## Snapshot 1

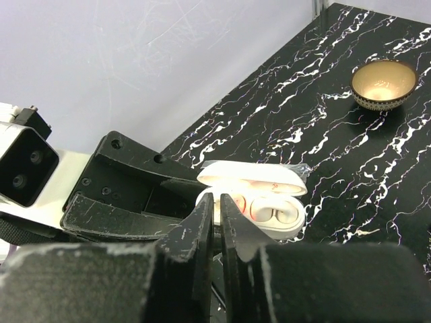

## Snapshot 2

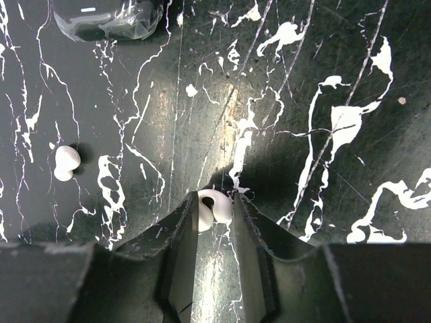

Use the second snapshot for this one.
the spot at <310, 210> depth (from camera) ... 13.7 cm
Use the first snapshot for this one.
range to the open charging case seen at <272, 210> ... 15.4 cm
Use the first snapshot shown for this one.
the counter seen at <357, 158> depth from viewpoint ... 49.8 cm
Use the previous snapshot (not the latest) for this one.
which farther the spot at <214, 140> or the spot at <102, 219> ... the spot at <214, 140>
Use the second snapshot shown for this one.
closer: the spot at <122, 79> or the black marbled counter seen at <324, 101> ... the black marbled counter seen at <324, 101>
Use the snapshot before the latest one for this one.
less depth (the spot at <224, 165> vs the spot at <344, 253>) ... the spot at <344, 253>
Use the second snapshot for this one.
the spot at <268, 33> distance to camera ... 12.1 cm
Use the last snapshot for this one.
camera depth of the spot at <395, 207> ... 12.0 cm
